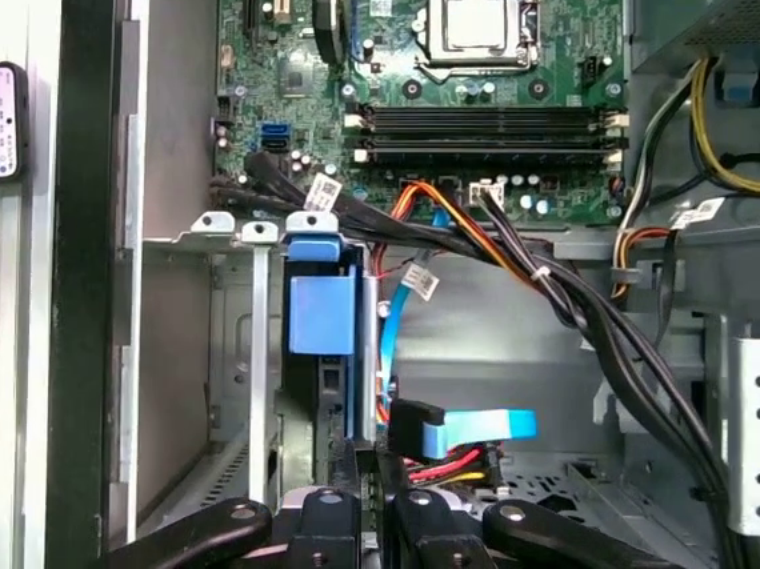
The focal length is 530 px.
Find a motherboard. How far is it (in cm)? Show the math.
Position in the image: (450, 59)
Edges: (218, 77), (623, 77)
Size in the image = 623 - 218 = 405 px
Actual size ~ 24.2 cm
Distance from the camera = focal length * actual size / size in the image = 530 * 24.2 / 405 = 31.7 cm
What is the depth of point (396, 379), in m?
0.293
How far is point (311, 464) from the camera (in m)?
0.180
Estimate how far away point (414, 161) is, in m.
0.297
